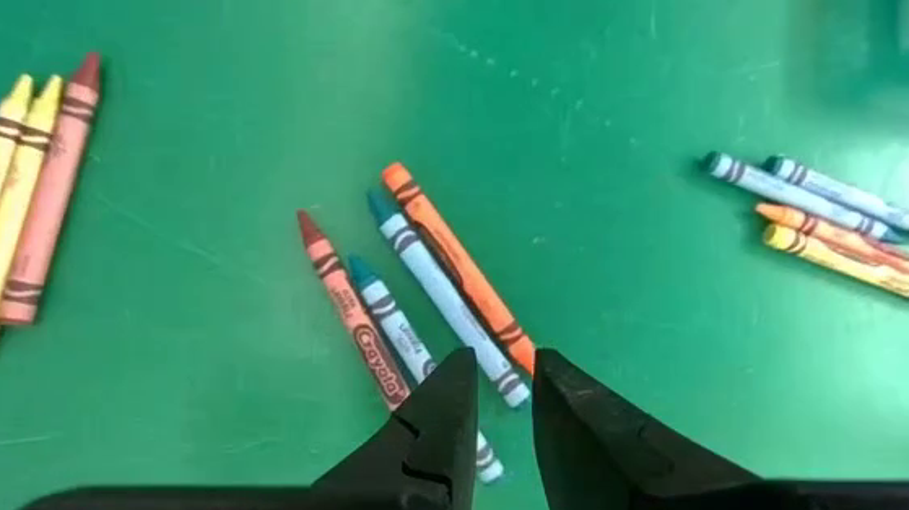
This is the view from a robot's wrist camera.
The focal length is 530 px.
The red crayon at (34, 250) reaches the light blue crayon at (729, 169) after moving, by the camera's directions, 23.6 cm to the right, 3.4 cm up and 4.2 cm forward.
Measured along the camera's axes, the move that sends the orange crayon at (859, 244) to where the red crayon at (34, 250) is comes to 29.2 cm to the left, 0.6 cm down and 4.8 cm back.
